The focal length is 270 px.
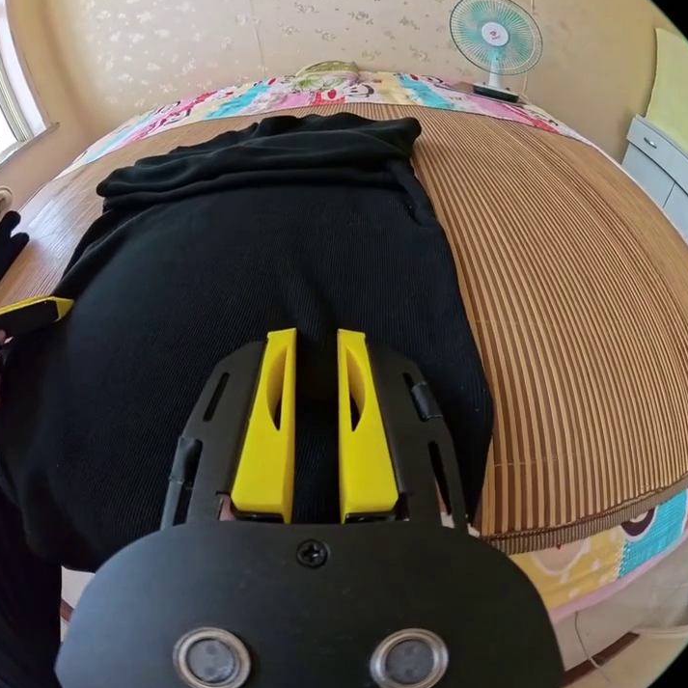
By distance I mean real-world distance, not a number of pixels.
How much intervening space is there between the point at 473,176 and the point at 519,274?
0.210 metres

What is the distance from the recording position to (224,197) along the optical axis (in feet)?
0.871

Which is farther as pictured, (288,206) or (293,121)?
(293,121)

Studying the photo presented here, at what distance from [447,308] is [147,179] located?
1.415ft

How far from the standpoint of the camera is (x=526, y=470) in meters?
0.136

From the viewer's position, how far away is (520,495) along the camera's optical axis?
5.06 inches

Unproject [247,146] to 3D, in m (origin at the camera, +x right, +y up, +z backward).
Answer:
(-0.121, 0.265, -0.289)

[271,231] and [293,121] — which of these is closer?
[271,231]

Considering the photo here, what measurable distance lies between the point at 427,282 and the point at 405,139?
297mm

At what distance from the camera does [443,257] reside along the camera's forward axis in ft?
0.675

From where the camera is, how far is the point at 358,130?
30.6 centimetres

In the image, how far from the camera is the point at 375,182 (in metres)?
0.279

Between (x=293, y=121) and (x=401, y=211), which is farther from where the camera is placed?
(x=293, y=121)

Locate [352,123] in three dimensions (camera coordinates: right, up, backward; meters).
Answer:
(0.024, 0.362, -0.362)

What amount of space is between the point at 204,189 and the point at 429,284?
288mm

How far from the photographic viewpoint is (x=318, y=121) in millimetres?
370

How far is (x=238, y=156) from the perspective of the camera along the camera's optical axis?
0.282m
